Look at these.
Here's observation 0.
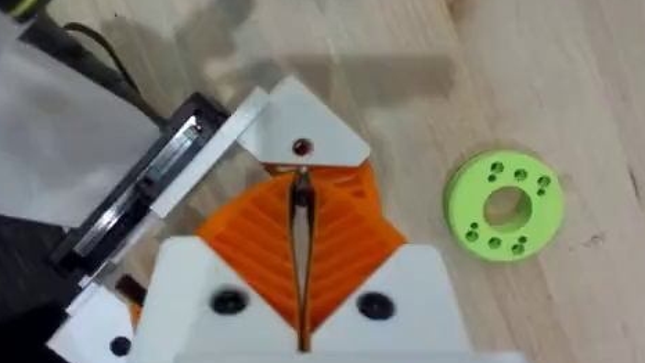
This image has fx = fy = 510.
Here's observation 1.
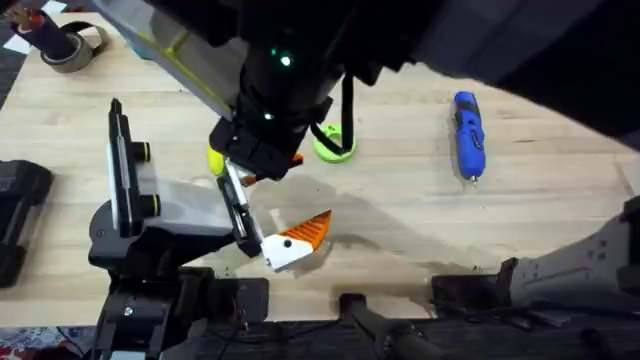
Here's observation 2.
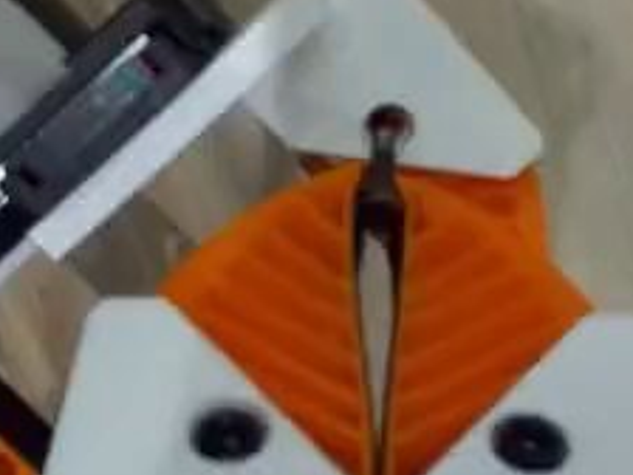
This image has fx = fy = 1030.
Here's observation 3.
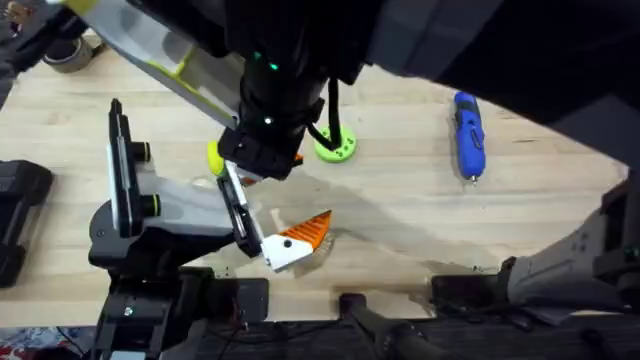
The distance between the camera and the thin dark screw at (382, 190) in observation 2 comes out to 18.1cm.
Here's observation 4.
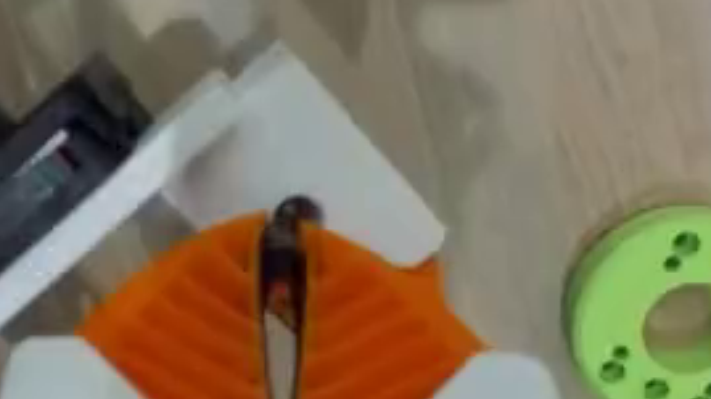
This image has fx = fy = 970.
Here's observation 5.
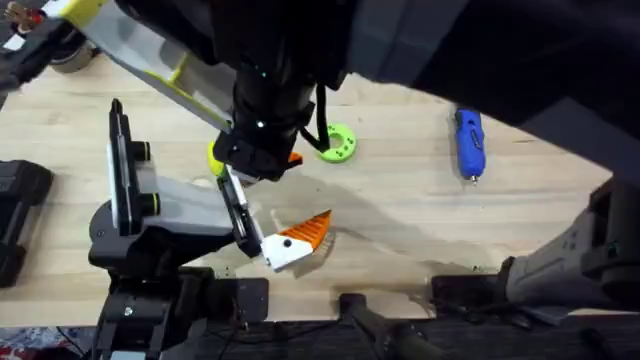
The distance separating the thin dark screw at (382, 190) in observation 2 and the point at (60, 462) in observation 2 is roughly 7.3cm.
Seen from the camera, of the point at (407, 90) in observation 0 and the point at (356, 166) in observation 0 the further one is the point at (407, 90) in observation 0.
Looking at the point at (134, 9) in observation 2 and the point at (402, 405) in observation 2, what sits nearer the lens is the point at (402, 405) in observation 2.
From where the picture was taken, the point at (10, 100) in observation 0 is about 14.2cm away.
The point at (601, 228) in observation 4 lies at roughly 37.2cm from the camera.
